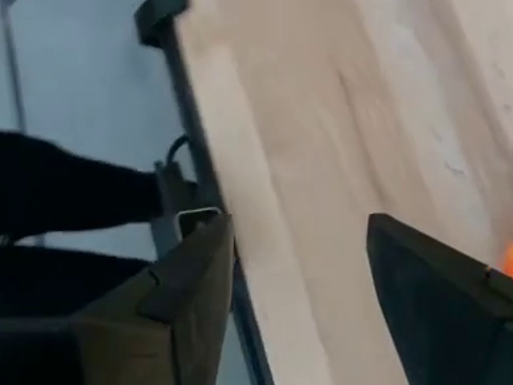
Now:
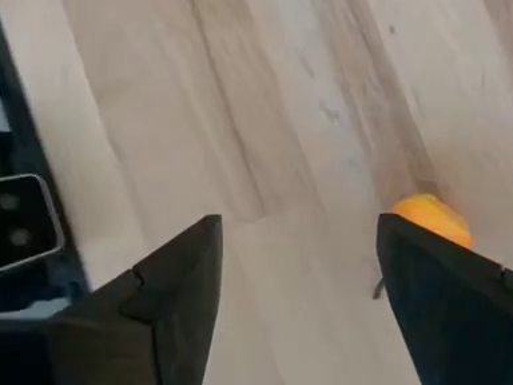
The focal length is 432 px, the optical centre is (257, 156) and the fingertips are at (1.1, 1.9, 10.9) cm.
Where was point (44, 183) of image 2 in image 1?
[221, 214]
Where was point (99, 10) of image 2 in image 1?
[271, 89]
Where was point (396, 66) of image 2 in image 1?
[510, 135]
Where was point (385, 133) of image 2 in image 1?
[502, 188]
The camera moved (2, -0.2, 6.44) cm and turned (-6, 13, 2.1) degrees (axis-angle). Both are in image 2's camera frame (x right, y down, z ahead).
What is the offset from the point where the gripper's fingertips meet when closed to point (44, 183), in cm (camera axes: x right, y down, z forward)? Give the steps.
Match in image 1: (221, 214)
Lens distortion: small
Corrected for the turn = (221, 214) rotated by (6, -13, -2.1) degrees = (121, 173)
Shift in x = 121 - 44 = 77 px
Pixels from centre = 121 - 257 = -136 px
Depth = (focal length × move right - pixels from centre × move ahead) / shift = (432 × 2 - (-136) × 6.44) / 77 = (864 - (-875.84)) / 77 = 1739.84 / 77 = 22.6 cm
Right of the camera = (x - centre x) × depth / focal length = (44 - 257) × 22.6 / 432 = -11.1 cm
Down from the camera = (y - centre y) × depth / focal length = (183 - 156) × 22.6 / 432 = 1.4 cm
Offset = (right, down, depth) - fingertips = (-11.1, 1.4, 22.6) - (1.1, 1.9, 10.9) = (-12.2, -0.5, 11.7) cm
Between the fingers? no
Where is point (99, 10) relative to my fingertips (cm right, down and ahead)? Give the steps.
Match in image 1: (271, 89)
Lens distortion: small
Corrected for the turn = (271, 89) rotated by (6, -13, -2.1) degrees = (168, 41)
Shift in x = 168 - 99 = 69 px
Pixels from centre = 168 - 257 = -89 px
Depth = (focal length × move right - pixels from centre × move ahead) / shift = (432 × 2 - (-89) × 6.44) / 69 = (864 - (-573.16)) / 69 = 1437.16 / 69 = 20.8 cm
Right of the camera = (x - centre x) × depth / focal length = (99 - 257) × 20.8 / 432 = -7.6 cm
Down from the camera = (y - centre y) × depth / focal length = (10 - 156) × 20.8 / 432 = -7.0 cm
Offset = (right, down, depth) - fingertips = (-7.6, -7.0, 20.8) - (1.1, 1.9, 10.9) = (-8.7, -8.9, 9.9) cm
Between the fingers? no
